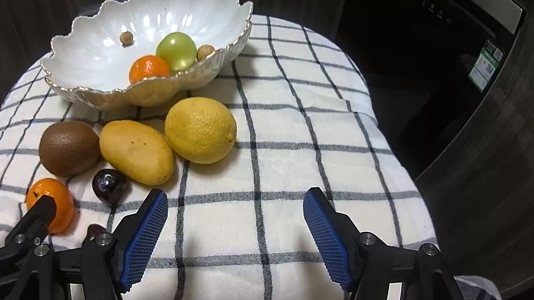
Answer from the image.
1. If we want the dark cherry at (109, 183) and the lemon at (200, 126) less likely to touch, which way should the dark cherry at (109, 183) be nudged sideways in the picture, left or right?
left
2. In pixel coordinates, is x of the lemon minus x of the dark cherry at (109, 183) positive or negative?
positive
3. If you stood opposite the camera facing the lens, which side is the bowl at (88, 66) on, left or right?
right
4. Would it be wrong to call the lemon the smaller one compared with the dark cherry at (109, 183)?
yes
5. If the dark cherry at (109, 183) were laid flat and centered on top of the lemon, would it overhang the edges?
no
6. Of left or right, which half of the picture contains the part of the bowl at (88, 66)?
left
